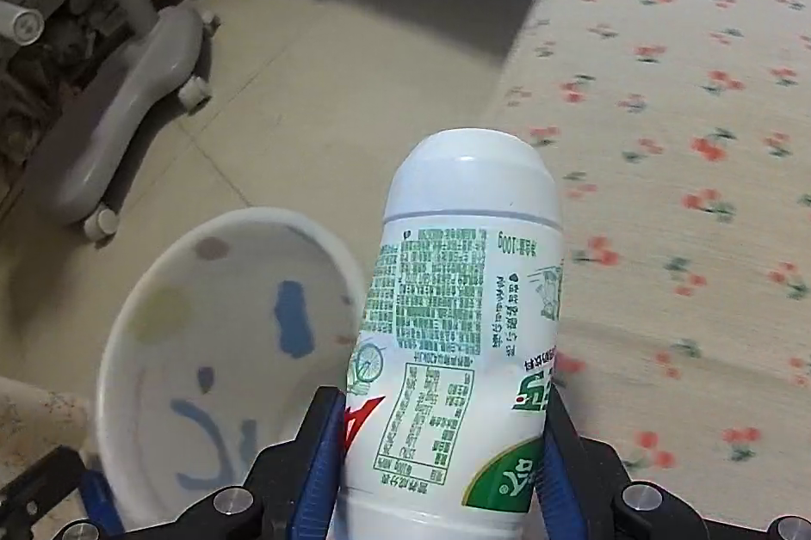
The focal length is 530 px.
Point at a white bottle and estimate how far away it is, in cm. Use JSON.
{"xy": [450, 368], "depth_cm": 10.1}
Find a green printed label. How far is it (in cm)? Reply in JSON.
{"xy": [503, 485], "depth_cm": 9.3}
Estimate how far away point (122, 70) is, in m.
0.983
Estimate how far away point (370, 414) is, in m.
0.101
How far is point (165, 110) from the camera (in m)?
1.012
